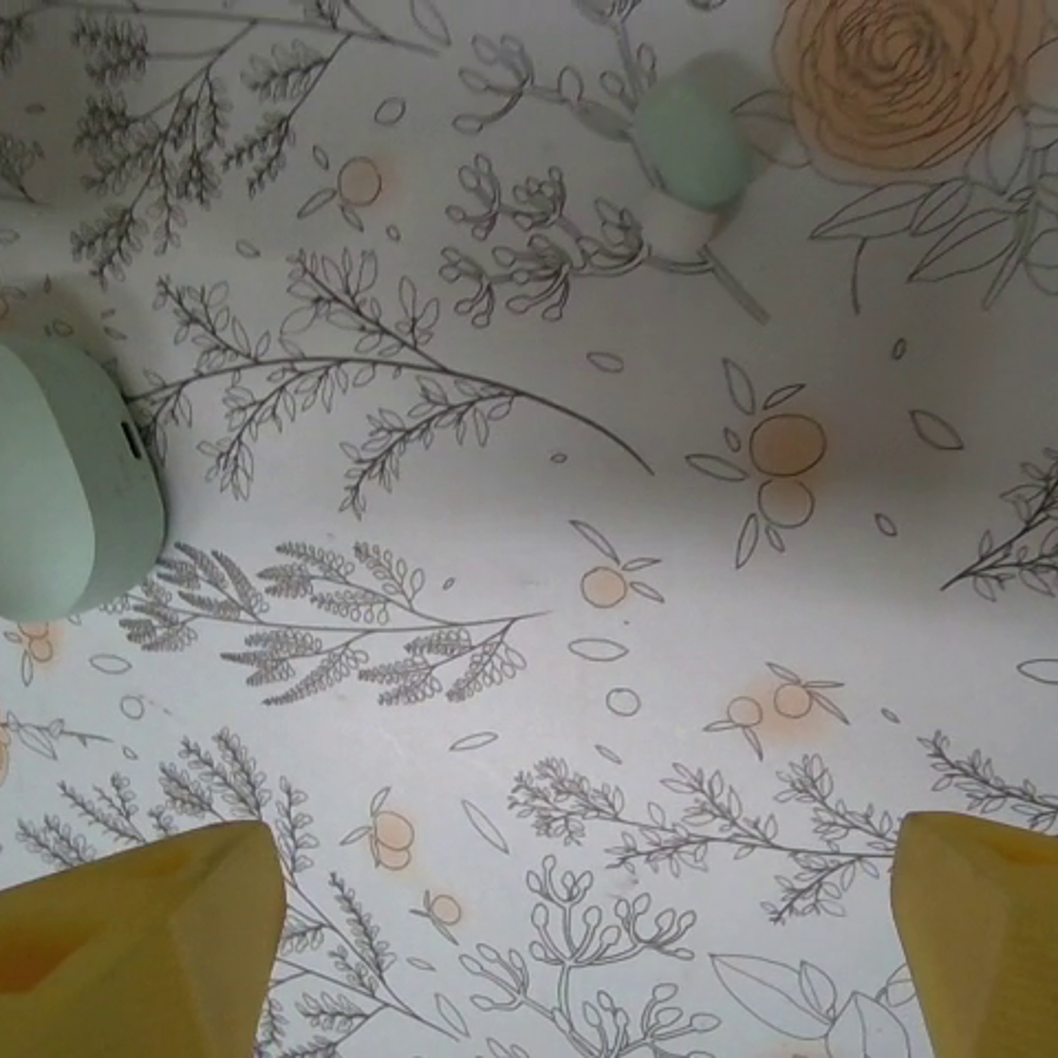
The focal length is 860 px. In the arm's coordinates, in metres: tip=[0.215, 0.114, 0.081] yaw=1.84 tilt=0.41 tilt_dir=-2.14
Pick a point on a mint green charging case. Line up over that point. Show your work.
Mint green charging case: pixel (34, 474)
Where the gripper would land: (689, 668)
Error right in the image ~ -0.122 m
Error up in the image ~ 0.039 m
Image right, in the arm's axes = (cos(yaw), sin(yaw)) = (cos(1.84), sin(1.84)) = (-0.266, 0.964)
Image up, in the arm's axes = (-sin(yaw), cos(yaw)) = (-0.964, -0.266)
Move = error right * image right + error up * image up = -0.122 * (-0.266, 0.964) + 0.039 * (-0.964, -0.266) = (-0.005, -0.128) m
Goal = tip + move = (0.215, 0.114) + (-0.005, -0.128) = (0.210, -0.014) m
Length of the move = sqrt((-0.005)**2 + (-0.128)**2) = 0.128 m
Lined up to begin with (within 0.02 m)? 0.128 >= 0.02, so no
